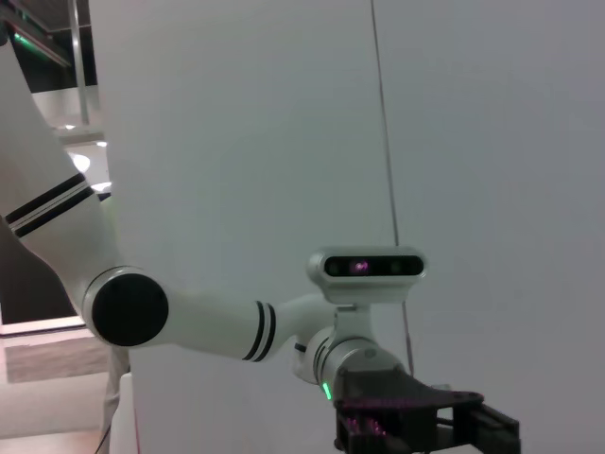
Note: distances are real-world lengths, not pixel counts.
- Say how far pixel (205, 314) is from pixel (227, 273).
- approximately 27.2 cm
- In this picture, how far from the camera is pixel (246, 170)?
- approximately 76.5 cm
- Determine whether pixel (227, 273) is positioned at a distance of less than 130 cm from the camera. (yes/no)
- yes
